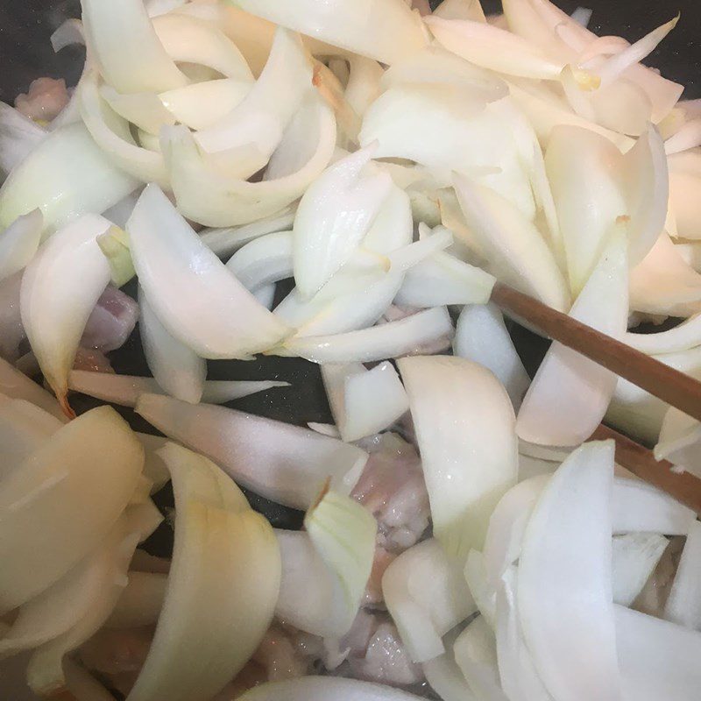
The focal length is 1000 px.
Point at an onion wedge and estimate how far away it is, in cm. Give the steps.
Location: (258, 449)
Edge pixels: (136, 407), (355, 482)
Span in pixels = √((355 - 136)² + (482 - 407)²) = 231 px
Physical span ≈ 6.3 cm
Distance from the camera = focal length × physical span / span in pixels = 1000 × 6.3 / 231 = 27.3 cm
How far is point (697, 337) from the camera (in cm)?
27.8
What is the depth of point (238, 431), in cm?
27.5
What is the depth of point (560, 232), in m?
0.289
